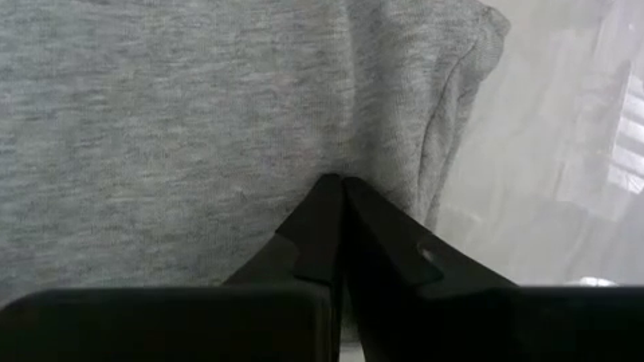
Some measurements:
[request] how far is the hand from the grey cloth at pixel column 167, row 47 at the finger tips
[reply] The gap is 0.055 metres.
